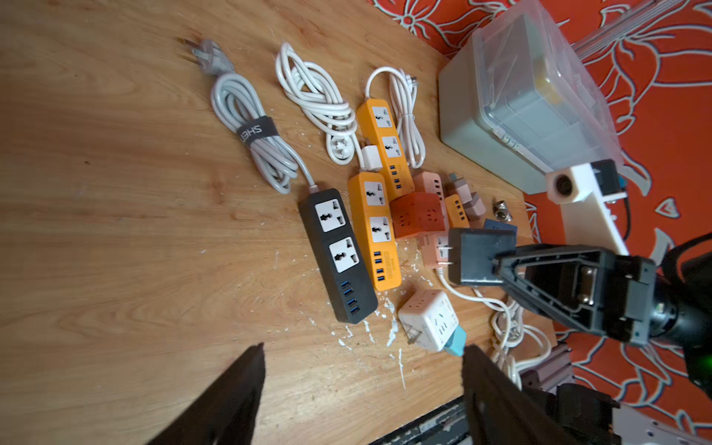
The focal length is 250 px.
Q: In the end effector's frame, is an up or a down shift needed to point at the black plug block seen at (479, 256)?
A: Move the gripper down.
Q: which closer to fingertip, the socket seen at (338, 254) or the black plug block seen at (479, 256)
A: The black plug block is nearest.
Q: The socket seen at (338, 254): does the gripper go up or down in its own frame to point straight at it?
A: You'd move down.
